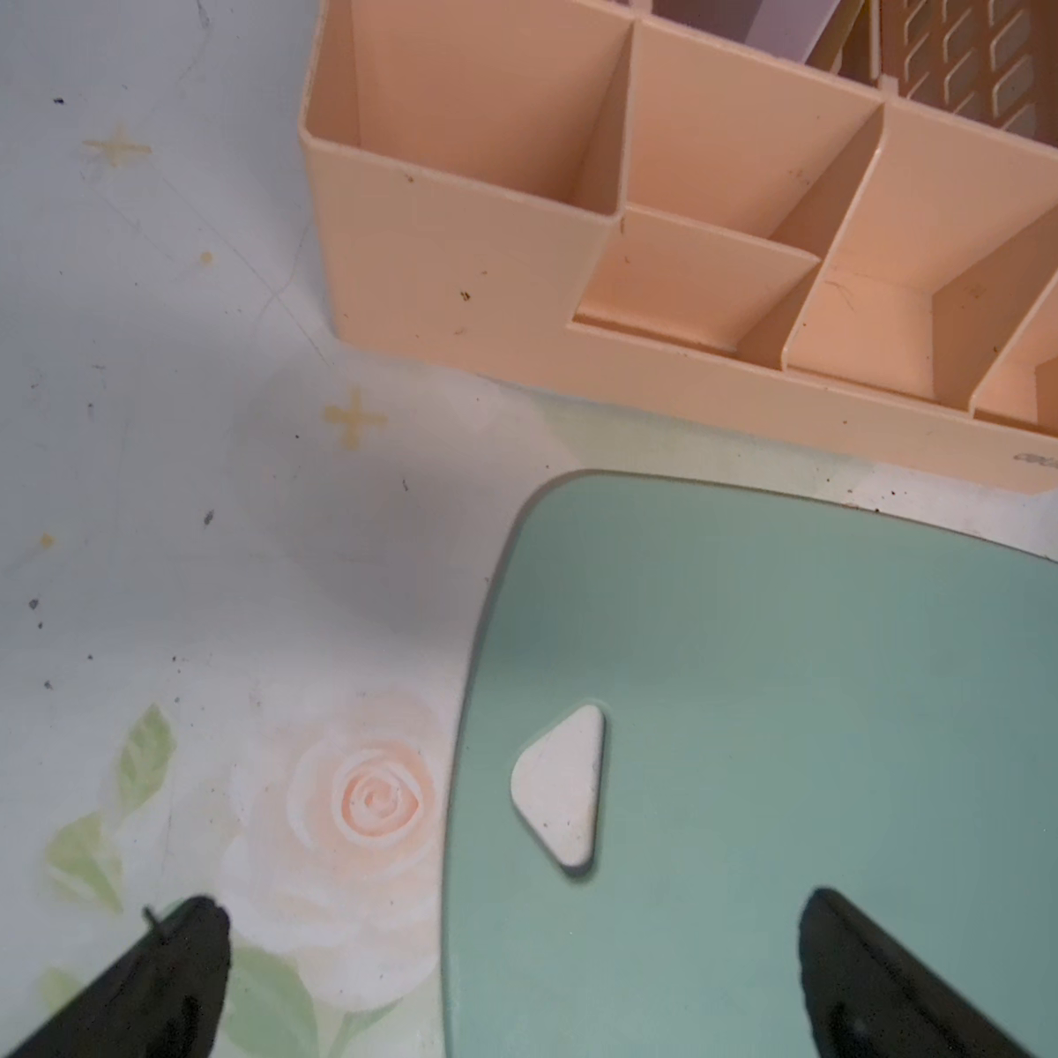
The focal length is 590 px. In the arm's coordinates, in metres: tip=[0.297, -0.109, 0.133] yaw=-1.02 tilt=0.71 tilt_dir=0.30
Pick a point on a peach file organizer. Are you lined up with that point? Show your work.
Peach file organizer: at (521, 152)
Spot straight below the gripper: (450, 767)
Gap right in the picture ≈ 0.017 m
Gap up in the picture ≈ 0.201 m
Picture right, in the arm's axes = (cos(yaw), sin(yaw)) = (cos(-1.02), sin(-1.02)) = (0.523, -0.852)
Picture up, in the arm's axes = (-sin(yaw), cos(yaw)) = (0.852, 0.523)
Move = gap right × picture right + gap up × picture up = 0.017 × (0.523, -0.852) + 0.201 × (0.852, 0.523) = (0.180, 0.091) m
Target = tip + move = (0.297, -0.109) + (0.180, 0.091) = (0.477, -0.018) m
Length of the move = √(0.180² + 0.091²) = 0.202 m
Lined up (within 0.02 m)? 0.202 ≥ 0.02, so no
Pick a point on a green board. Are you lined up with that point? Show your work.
Green board: at (856, 681)
Spot straight below the gripper: (450, 767)
Gap right in the picture ≈ 0.170 m
Gap up in the picture ≈ 0.027 m
Picture right, in the arm's axes = (cos(yaw), sin(yaw)) = (cos(-1.02), sin(-1.02)) = (0.523, -0.852)
Picture up, in the arm's axes = (-sin(yaw), cos(yaw)) = (0.852, 0.523)
Move = gap right × picture right + gap up × picture up = 0.170 × (0.523, -0.852) + 0.027 × (0.852, 0.523) = (0.112, -0.131) m
Target = tip + move = (0.297, -0.109) + (0.112, -0.131) = (0.409, -0.240) m
Length of the move = √(0.112² + (-0.131)²) = 0.172 m
Lined up (within 0.02 m)? 0.172 ≥ 0.02, so no
